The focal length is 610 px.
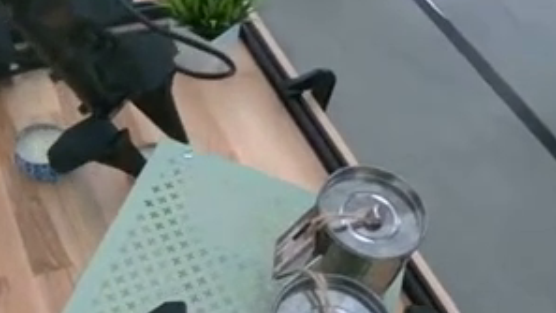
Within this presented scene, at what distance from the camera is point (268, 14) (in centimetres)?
242.4

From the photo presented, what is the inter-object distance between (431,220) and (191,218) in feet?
5.015

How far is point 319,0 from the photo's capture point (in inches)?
100.04

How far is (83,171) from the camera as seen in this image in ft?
2.206

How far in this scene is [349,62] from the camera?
2.321 m

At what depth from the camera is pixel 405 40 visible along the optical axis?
8.139ft

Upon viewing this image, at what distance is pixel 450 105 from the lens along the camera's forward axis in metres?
2.271

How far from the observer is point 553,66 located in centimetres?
255.7

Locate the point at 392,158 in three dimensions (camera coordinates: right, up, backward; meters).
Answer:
(0.372, -0.011, -2.042)

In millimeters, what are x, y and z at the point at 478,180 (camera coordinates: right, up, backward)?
(656, -85, -2048)

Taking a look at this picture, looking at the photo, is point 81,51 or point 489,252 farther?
point 489,252

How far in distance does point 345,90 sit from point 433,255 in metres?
0.697

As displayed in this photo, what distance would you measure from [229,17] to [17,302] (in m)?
0.408

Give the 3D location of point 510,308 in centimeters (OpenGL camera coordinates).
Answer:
(66.1, -43.5, -173.9)

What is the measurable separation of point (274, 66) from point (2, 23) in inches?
13.71

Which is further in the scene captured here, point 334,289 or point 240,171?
point 240,171

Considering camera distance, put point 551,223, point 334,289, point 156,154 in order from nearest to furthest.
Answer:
point 334,289 < point 156,154 < point 551,223

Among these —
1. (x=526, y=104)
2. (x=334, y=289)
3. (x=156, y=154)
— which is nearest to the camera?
(x=334, y=289)

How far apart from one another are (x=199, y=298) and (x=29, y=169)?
307 mm

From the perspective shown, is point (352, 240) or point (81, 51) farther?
point (81, 51)

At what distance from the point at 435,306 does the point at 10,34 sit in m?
0.605

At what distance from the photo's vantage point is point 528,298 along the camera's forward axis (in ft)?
5.830

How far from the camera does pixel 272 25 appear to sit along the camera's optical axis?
2.376m
